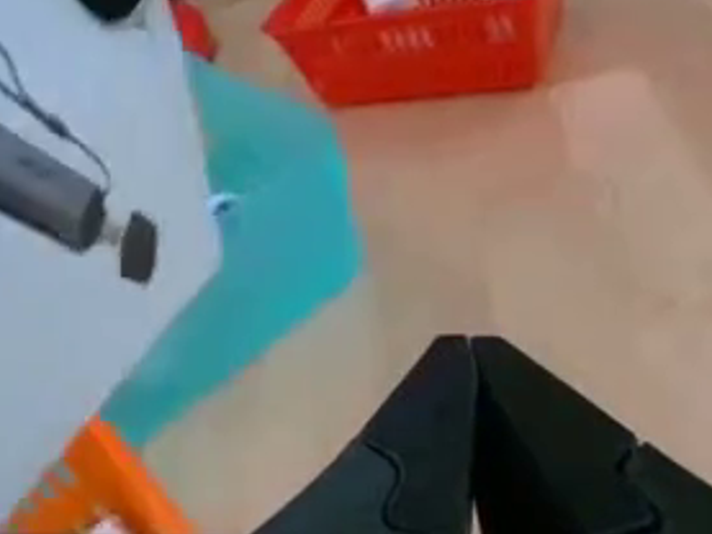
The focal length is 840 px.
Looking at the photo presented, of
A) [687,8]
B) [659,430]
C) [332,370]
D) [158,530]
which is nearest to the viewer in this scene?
[158,530]

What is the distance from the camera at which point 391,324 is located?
12.90 inches

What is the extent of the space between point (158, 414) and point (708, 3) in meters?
0.344

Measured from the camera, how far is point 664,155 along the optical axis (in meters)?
0.349

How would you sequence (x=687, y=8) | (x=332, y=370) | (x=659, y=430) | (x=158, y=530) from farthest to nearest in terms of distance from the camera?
(x=687, y=8) → (x=332, y=370) → (x=659, y=430) → (x=158, y=530)

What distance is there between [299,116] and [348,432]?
174mm

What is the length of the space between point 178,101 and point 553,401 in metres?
0.114

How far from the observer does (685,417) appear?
0.255 metres

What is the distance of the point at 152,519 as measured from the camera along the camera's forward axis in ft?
0.771

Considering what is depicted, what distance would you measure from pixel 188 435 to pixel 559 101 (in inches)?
9.23

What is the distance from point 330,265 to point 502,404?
0.267 metres

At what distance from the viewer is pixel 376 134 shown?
436 millimetres

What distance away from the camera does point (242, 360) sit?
33.6cm

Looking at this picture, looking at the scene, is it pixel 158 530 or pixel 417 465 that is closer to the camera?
pixel 417 465

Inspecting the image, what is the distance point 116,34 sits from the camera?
0.153m

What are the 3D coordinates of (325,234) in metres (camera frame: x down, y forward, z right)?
(-0.013, 0.342, -0.012)

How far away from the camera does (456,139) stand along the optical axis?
0.408m

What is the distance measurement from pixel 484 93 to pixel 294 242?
0.158 m

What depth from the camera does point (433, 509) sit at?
0.063 metres

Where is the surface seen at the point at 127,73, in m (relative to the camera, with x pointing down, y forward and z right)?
(-0.036, 0.155, -0.042)

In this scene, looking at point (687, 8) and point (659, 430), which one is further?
point (687, 8)

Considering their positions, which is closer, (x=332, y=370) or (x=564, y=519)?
(x=564, y=519)

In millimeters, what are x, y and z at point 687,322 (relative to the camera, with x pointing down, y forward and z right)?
(19, 282, 114)
